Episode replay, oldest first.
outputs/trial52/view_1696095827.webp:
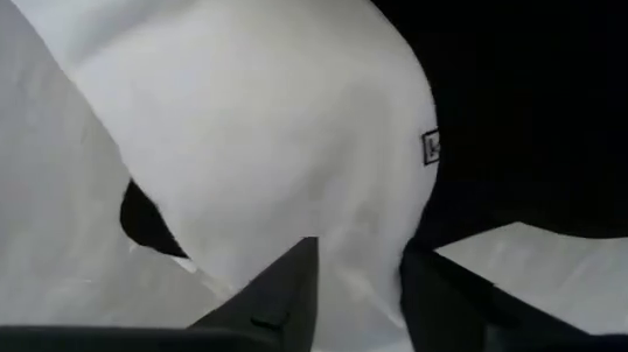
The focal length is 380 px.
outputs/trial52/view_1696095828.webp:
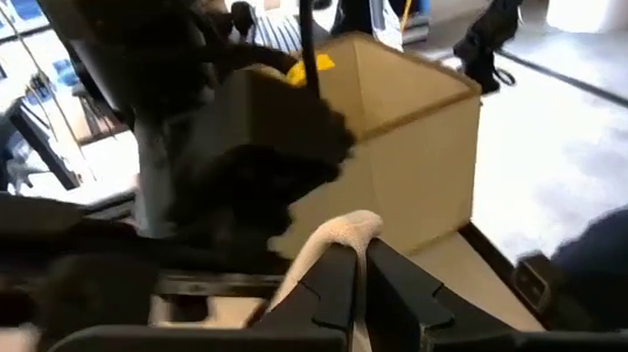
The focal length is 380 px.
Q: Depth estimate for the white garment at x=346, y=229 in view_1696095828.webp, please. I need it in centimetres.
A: The white garment at x=346, y=229 in view_1696095828.webp sits about 10.0 centimetres away.
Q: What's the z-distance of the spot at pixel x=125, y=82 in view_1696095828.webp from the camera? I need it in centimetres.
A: Approximately 18.6 centimetres.
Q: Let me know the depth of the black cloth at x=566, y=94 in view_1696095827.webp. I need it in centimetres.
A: The camera is 13.4 centimetres from the black cloth at x=566, y=94 in view_1696095827.webp.
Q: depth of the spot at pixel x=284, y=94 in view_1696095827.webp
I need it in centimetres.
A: I'd say 11.4 centimetres.
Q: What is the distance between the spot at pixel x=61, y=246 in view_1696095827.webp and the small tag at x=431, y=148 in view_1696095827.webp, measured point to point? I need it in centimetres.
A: roughly 12.9 centimetres
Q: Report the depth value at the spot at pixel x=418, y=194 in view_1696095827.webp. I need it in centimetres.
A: Close to 11.5 centimetres.
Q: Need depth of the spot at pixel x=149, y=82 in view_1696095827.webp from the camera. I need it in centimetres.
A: 11.2 centimetres.
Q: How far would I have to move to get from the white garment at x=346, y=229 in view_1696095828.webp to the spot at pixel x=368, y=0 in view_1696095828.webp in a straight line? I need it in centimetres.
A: I'd say 57.3 centimetres.
